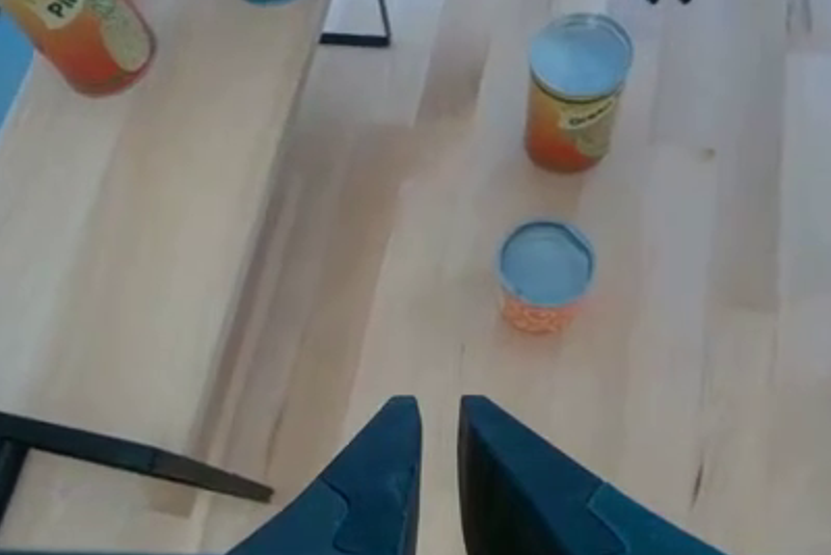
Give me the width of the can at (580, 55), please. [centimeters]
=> 6 cm
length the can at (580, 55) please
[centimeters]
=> 11 cm
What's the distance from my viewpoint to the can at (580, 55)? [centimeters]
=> 44 cm
